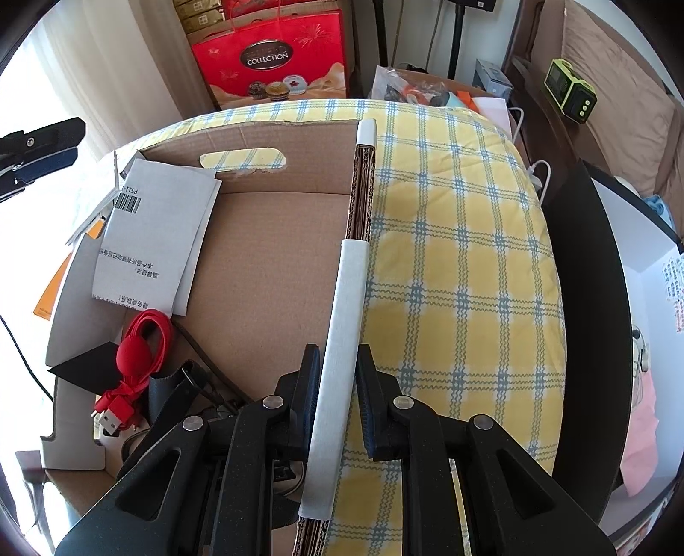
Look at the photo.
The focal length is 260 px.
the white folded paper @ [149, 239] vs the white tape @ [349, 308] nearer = white tape
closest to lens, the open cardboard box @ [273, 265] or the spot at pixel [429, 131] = open cardboard box @ [273, 265]
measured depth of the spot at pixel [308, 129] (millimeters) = 130
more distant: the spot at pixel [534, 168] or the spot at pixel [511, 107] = spot at pixel [511, 107]
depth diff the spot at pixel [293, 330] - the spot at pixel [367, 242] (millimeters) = 56
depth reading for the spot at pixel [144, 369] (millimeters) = 112
